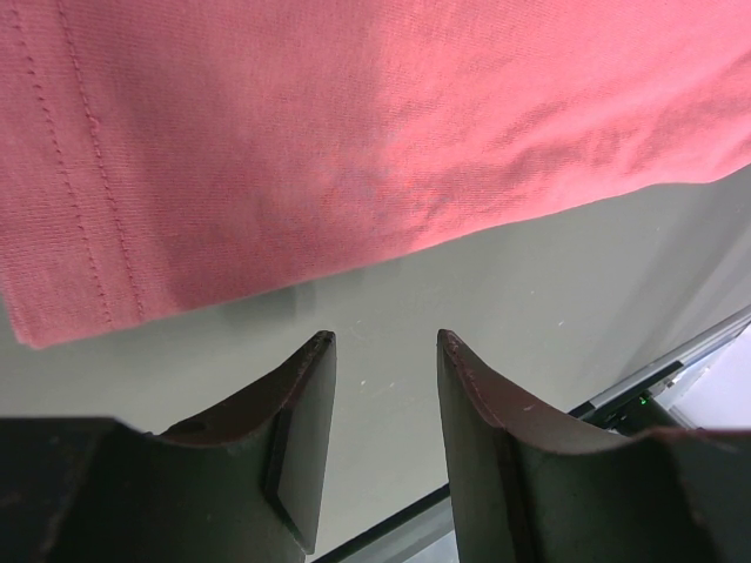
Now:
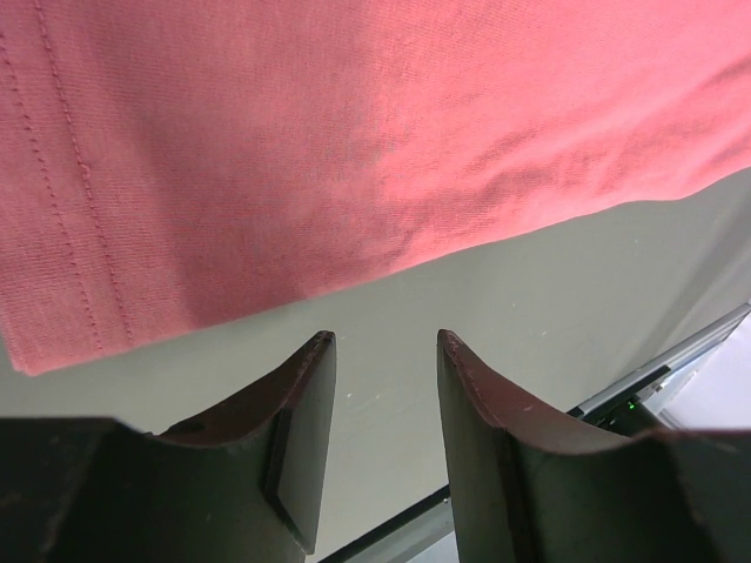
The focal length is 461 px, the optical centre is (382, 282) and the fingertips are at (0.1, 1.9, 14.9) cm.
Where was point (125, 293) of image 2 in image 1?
[135, 261]
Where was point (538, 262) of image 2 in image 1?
[560, 247]
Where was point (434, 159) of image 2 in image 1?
[461, 129]
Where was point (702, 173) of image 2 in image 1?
[735, 154]
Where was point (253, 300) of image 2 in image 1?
[270, 274]
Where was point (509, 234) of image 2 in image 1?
[535, 214]
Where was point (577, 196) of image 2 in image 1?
[606, 176]
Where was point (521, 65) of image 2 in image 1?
[555, 28]
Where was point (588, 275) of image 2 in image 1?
[609, 263]
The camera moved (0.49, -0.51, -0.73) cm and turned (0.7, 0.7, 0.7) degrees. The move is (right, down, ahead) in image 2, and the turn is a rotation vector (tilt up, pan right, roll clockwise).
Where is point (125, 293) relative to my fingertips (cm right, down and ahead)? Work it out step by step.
In image 1: (135, 261)
Lens distortion: small
With the camera's turn undone = (135, 261) rotated by (-0.7, -0.7, -0.7) degrees = (128, 270)
Disparity in y = 270 − 293 = -23 px
Pixels from centre = 270 − 282 = -12 px
Depth = (focal length × move down − pixels from centre × move ahead) ÷ disparity = (461 × (-0.51) − (-12) × (-0.73)) ÷ (-23) = (-235.11 − 8.76) ÷ (-23) = -243.87 ÷ (-23) = 10.6 cm
Right of the camera = (x − centre x) × depth ÷ focal length = (125 − 382) × 10.6 ÷ 461 = -5.9 cm
Down from the camera = (y − centre y) × depth ÷ focal length = (293 − 282) × 10.6 ÷ 461 = 0.3 cm
From the fingertips = (right, down, depth) − fingertips = (-5.9, 0.3, 10.6) − (0.1, 1.9, 14.9) = (-6.0, -1.6, -4.3) cm
Between the fingers? no
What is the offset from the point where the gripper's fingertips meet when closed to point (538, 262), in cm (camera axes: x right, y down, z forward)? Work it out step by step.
In image 1: (560, 247)
Lens distortion: small
With the camera's turn undone = (560, 247) rotated by (-0.7, -0.7, -0.7) degrees = (553, 251)
Disparity in x = 553 − 538 = 15 px
Pixels from centre = 553 − 382 = 171 px
Depth = (focal length × move right − pixels from centre × move ahead) ÷ disparity = (461 × 0.49 − 171 × (-0.73)) ÷ 15 = (225.89 − (-124.83)) ÷ 15 = 350.72 ÷ 15 = 23.4 cm
Right of the camera = (x − centre x) × depth ÷ focal length = (538 − 382) × 23.4 ÷ 461 = 7.9 cm
Down from the camera = (y − centre y) × depth ÷ focal length = (262 − 282) × 23.4 ÷ 461 = -1.0 cm
From the fingertips = (right, down, depth) − fingertips = (7.9, -1.0, 23.4) − (0.1, 1.9, 14.9) = (7.8, -2.9, 8.5) cm
Between the fingers? no
